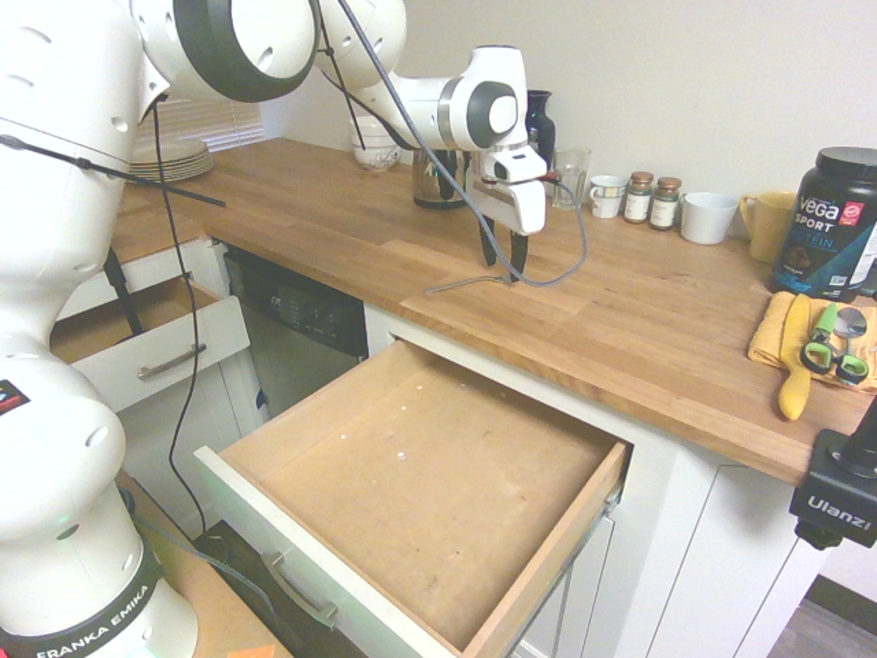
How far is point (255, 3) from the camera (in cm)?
34.0
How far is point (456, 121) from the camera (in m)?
0.69
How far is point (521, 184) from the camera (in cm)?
76.9
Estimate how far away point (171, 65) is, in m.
0.38
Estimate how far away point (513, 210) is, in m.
0.80
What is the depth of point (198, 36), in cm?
34.3
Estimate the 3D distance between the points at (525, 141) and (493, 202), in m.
0.10
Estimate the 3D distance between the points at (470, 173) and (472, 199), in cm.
4.5
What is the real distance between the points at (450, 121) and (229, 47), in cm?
39.2
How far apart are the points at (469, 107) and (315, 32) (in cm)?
32.4
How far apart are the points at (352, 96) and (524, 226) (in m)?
0.30
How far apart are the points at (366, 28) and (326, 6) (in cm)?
4.9
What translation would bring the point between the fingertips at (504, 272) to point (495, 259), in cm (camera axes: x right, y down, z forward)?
-1.4, -2.5, 2.9
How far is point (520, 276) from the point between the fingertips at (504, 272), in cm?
4.9
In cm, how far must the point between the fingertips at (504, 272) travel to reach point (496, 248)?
5.0
